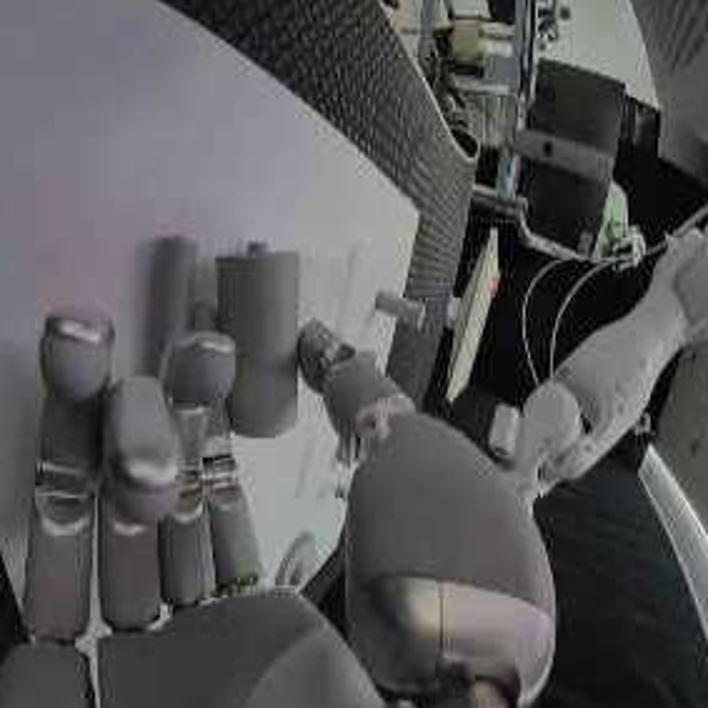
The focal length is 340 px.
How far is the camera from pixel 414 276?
1.397 feet

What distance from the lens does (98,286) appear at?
89mm

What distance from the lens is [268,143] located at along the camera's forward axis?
145mm

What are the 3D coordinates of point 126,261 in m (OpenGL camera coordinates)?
(-0.076, 0.028, -0.096)

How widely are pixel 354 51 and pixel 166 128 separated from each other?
0.149m

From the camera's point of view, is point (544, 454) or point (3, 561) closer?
point (3, 561)

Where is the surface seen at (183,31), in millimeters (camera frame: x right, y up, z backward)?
(-54, 97, -92)

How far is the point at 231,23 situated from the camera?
10.9 cm

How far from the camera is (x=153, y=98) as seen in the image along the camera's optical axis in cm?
9.0

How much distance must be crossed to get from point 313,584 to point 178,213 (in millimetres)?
435

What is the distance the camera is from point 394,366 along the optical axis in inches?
17.49

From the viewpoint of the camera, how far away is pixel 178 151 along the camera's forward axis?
10.4 cm

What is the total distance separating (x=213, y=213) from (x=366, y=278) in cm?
15.8

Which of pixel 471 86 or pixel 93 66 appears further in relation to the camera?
pixel 471 86

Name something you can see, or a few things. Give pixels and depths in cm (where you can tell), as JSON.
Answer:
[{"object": "board", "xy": [76, 123], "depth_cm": 6.8}, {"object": "block", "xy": [263, 331]}]

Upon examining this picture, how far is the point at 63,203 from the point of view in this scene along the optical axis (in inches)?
2.81

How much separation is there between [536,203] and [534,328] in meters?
1.357

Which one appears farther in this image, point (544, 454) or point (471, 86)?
point (471, 86)
